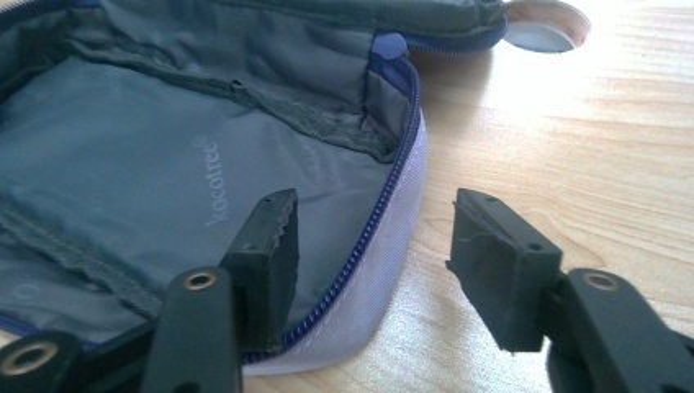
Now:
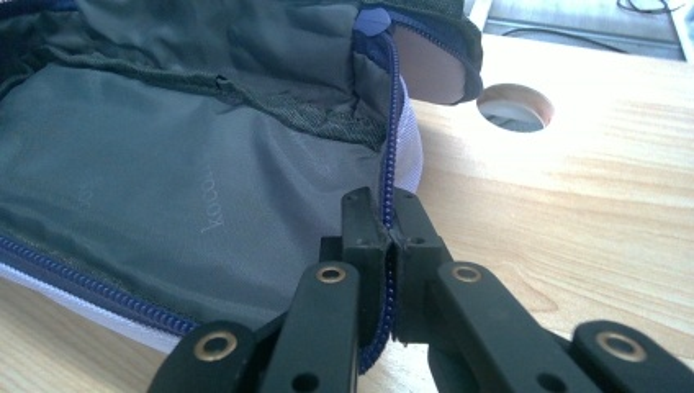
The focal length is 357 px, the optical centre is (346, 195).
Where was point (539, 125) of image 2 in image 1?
[568, 46]
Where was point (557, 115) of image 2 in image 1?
[592, 31]
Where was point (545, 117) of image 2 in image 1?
[577, 36]
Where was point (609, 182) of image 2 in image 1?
[665, 107]
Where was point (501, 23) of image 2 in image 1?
out of view
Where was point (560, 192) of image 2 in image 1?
[601, 122]
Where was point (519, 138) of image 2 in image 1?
[547, 60]
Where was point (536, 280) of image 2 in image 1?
[574, 230]
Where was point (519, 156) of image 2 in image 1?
[548, 81]
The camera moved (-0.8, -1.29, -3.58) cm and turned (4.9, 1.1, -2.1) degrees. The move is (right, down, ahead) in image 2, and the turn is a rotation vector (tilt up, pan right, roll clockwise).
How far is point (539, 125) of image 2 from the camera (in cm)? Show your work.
Match in image 1: (568, 46)
Lens distortion: small
Corrected for the turn = (568, 46) rotated by (-4.9, -1.1, 2.1) degrees = (557, 90)
Parallax in y = 90 - 125 = -35 px
Pixels from centre = 90 - 195 = -105 px
Depth = (focal length * move down - pixels from centre * move ahead) / parallax = (357 * (-1.29) - (-105) * (-3.58)) / (-35) = (-460.53 - 375.9) / (-35) = -836.43 / (-35) = 23.9 cm
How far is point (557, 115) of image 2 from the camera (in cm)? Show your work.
Match in image 1: (592, 31)
Lens distortion: small
Corrected for the turn = (592, 31) rotated by (-4.9, -1.1, 2.1) degrees = (579, 77)
Parallax in y = 77 - 115 = -38 px
Pixels from centre = 77 - 195 = -118 px
Depth = (focal length * move down - pixels from centre * move ahead) / parallax = (357 * (-1.29) - (-118) * (-3.58)) / (-38) = (-460.53 - 422.44) / (-38) = -882.97 / (-38) = 23.2 cm
